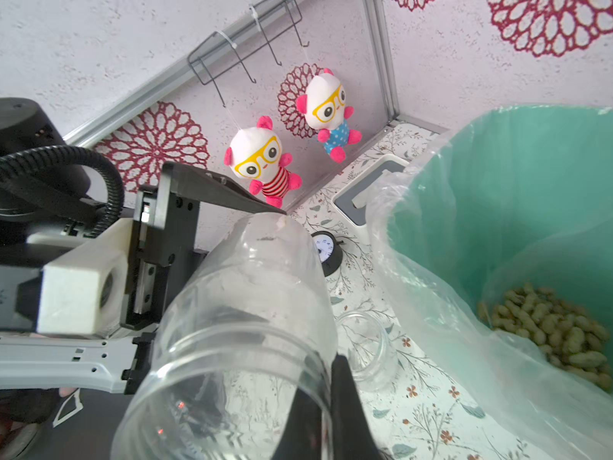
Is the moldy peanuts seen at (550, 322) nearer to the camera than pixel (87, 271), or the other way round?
pixel (87, 271)
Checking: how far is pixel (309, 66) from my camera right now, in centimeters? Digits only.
62
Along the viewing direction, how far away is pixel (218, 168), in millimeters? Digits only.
660
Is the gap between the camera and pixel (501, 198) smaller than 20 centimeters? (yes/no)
No.
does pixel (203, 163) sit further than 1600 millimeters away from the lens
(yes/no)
No.
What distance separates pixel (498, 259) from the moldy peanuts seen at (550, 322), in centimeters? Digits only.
9
